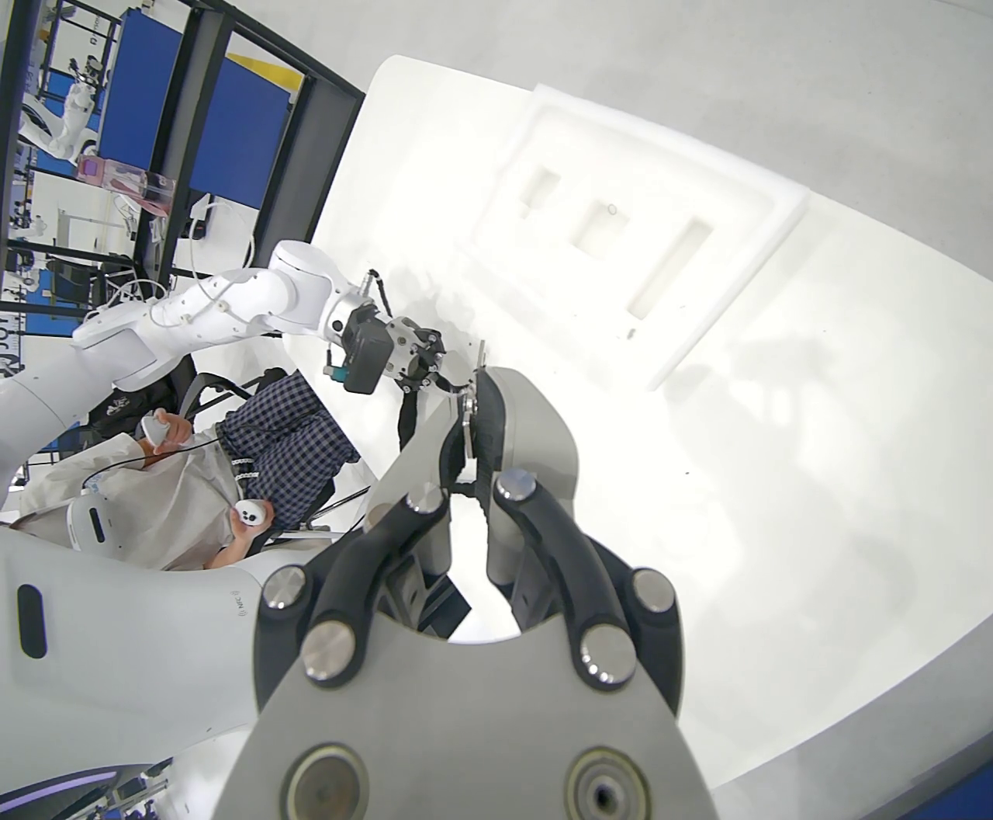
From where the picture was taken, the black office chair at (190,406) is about 1098 mm away.
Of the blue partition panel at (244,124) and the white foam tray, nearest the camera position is the white foam tray.
